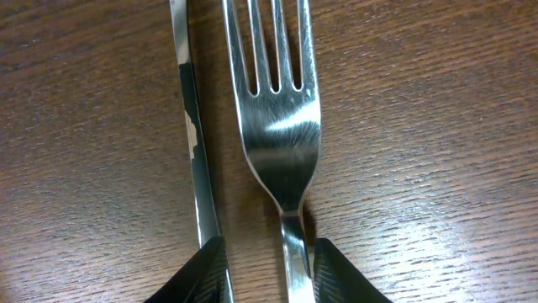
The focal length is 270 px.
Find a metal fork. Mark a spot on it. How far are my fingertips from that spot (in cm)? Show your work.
Where the fingertips would meet: at (266, 250), depth ≈ 9.5 cm
Metal fork: at (279, 113), depth ≈ 8.7 cm
Ahead = object depth - fingertip depth = 8.7 - 9.5 = -0.8 cm
Right of the fingertips ≈ 0.4 cm
Down from the fingertips ≈ -4.7 cm
Total distance = √(ahead² + right² + down²) = √((-0.8)² + 0.4² + (-4.7)²) = 4.8 cm
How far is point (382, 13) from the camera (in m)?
0.082
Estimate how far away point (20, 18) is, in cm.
8.7
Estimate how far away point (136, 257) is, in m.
0.107
